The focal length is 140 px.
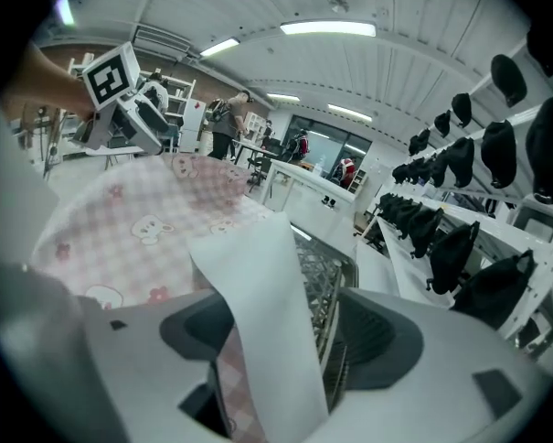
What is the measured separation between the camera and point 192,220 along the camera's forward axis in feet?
1.049

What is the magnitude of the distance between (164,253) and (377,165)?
16.558 ft

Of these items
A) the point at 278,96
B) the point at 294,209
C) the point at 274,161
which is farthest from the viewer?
the point at 278,96

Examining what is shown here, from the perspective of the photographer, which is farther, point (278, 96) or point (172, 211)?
point (278, 96)

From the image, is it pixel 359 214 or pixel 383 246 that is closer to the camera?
pixel 383 246

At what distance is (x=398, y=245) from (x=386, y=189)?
389.6 centimetres

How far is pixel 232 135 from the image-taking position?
192.4cm

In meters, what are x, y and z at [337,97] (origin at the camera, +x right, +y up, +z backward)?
(1.527, 3.189, -2.568)

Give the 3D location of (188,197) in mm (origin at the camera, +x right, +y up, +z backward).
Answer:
(-267, 72, -377)

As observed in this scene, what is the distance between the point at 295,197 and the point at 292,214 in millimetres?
1038

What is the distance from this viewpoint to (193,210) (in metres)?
0.353

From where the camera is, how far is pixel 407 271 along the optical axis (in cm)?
53.1

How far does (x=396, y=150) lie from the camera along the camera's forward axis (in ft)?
10.228

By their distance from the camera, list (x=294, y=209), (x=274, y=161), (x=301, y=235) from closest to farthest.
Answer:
1. (x=301, y=235)
2. (x=274, y=161)
3. (x=294, y=209)

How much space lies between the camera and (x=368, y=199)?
3.900 meters

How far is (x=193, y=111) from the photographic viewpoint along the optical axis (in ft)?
8.955

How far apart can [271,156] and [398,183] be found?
2.258 metres

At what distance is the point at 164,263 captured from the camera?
20.3 centimetres

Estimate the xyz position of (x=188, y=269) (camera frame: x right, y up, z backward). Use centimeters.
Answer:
(-15.5, -8.4, -21.4)

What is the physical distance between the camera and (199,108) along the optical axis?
2791 millimetres

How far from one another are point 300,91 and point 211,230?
4.766m

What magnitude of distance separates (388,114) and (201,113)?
4.750 meters

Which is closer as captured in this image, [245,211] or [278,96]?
[245,211]
